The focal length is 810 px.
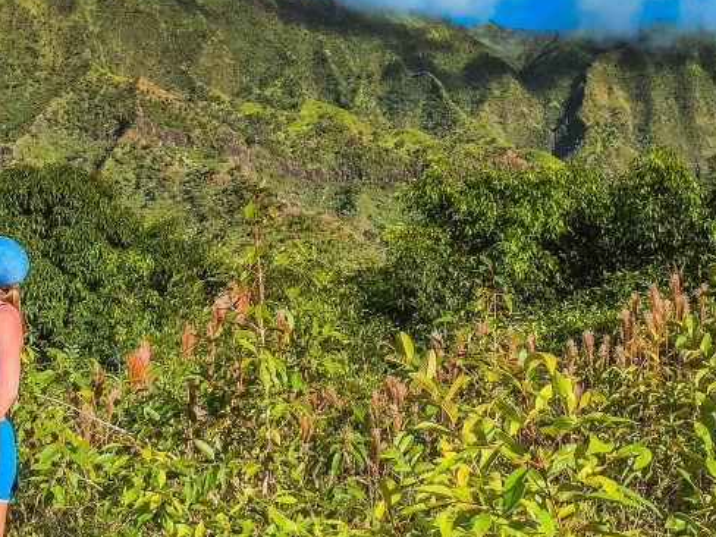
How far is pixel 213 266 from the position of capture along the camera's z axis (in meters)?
3.44

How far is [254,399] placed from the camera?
3016 mm

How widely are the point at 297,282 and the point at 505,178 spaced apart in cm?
1311

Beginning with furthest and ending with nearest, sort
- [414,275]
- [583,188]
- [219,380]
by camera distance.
[583,188] → [414,275] → [219,380]

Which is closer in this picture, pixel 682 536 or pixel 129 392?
pixel 682 536

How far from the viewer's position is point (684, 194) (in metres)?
14.7

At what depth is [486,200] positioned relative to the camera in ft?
49.5

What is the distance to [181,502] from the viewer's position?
246cm

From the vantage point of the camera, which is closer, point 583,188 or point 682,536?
point 682,536

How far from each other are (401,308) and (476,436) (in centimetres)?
1210

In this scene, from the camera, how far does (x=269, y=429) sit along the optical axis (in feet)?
9.46

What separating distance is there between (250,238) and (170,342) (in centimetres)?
262

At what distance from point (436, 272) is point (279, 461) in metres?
10.6

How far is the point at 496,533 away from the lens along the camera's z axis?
1.56 meters

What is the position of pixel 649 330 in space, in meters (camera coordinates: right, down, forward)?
(1.18, 0.25, 3.25)

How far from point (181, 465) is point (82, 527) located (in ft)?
3.84

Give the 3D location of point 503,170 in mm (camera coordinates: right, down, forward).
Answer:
(3104, -2065, 16970)

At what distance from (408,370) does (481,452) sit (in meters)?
0.43

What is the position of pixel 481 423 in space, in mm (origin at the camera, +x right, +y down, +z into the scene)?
(268, 332, 1742)

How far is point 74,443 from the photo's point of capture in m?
3.01

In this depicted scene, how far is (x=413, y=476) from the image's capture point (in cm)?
190

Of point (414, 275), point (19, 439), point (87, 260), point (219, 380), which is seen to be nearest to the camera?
point (219, 380)

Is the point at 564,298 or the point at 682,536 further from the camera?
the point at 564,298
